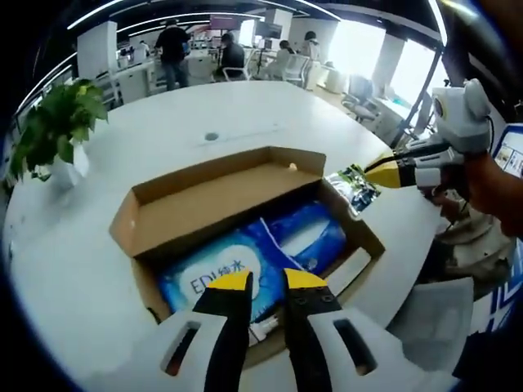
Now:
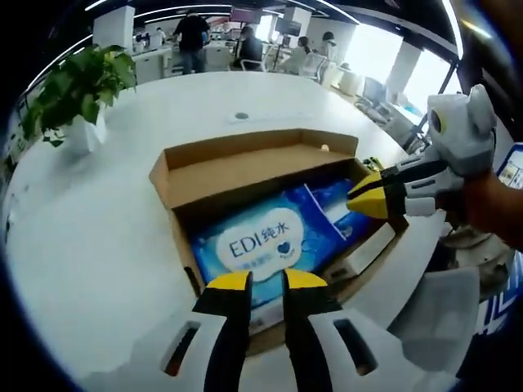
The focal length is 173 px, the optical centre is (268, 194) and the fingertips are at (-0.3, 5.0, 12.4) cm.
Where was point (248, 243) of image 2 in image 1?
[206, 281]
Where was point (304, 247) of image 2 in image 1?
[262, 282]
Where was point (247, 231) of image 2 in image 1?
[204, 270]
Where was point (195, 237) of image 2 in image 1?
[161, 274]
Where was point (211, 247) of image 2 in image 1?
[176, 283]
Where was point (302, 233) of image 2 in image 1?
[259, 269]
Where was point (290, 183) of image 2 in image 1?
[247, 218]
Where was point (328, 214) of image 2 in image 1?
[287, 248]
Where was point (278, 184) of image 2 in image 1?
[234, 220]
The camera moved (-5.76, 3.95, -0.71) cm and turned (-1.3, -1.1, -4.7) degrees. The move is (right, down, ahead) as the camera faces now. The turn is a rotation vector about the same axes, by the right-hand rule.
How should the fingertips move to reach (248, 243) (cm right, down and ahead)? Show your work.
Match in image 1: (206, 281)
Lens distortion: too large to triangulate
Depth by eye ≈ 19.7 cm
Right of the camera ≈ -2.4 cm
Down from the camera ≈ 5.8 cm
From the fingertips = (right, down, depth) - fingertips = (-2.4, 5.8, 19.7) - (-0.3, 5.0, 12.4) = (-2.1, 0.8, 7.3) cm
Between the fingers? no
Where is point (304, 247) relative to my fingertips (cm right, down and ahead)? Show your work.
Match in image 1: (262, 282)
Lens distortion: small
Corrected for the turn = (262, 282) rotated by (1.3, 1.1, 4.7) degrees = (258, 276)
Shift in x = 258 - 304 = -46 px
Pixels from centre = 258 - 268 = -10 px
Depth = (focal length · move right - pixels from centre · move ahead) / shift = (173 · (-5.76) - (-10) · (-0.71)) / (-46) = (-996.48 - 7.1) / (-46) = -1003.58 / (-46) = 21.8 cm
Right of the camera ≈ 4.8 cm
Down from the camera ≈ 6.9 cm
From the fingertips = (right, down, depth) - fingertips = (4.8, 6.9, 21.8) - (-0.3, 5.0, 12.4) = (5.1, 1.9, 9.4) cm
Between the fingers? no
